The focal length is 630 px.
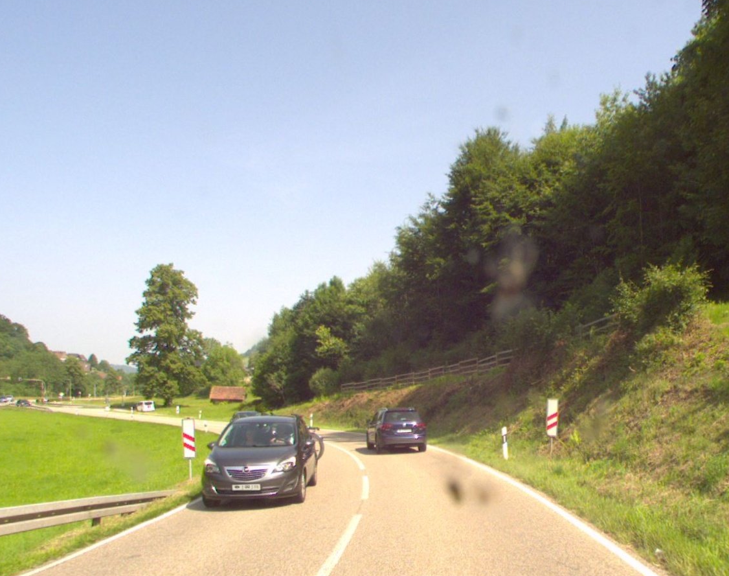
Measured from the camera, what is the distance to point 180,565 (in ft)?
22.0

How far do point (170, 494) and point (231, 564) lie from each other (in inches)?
270

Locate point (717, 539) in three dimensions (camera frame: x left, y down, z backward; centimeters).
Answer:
(-338, 233, -528)

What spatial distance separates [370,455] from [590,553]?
640 inches

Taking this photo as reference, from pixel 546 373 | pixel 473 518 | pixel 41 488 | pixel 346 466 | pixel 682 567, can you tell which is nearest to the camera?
pixel 682 567

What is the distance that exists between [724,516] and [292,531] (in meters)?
5.45

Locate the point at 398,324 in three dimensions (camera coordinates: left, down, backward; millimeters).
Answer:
(-3696, 3673, -64840)

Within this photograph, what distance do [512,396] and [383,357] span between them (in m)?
42.0

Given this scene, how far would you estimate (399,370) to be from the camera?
56121mm

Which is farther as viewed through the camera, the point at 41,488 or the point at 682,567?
the point at 41,488

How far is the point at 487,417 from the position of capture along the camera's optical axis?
26773 mm

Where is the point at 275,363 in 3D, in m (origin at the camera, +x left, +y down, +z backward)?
(10.27, 9.12, -78.03)

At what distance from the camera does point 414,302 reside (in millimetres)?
61980

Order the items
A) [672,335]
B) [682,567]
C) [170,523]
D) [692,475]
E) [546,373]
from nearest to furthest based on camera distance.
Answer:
[682,567], [692,475], [170,523], [672,335], [546,373]

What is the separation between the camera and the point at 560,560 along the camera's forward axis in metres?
5.74

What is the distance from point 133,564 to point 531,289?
126 ft

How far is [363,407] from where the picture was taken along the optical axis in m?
50.3

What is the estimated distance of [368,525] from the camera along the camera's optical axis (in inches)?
335

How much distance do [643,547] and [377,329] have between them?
197 ft

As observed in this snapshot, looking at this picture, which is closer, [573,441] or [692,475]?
[692,475]

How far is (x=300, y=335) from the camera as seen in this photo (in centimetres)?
7992

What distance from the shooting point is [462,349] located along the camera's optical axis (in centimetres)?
4921

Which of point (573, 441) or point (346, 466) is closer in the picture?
point (573, 441)
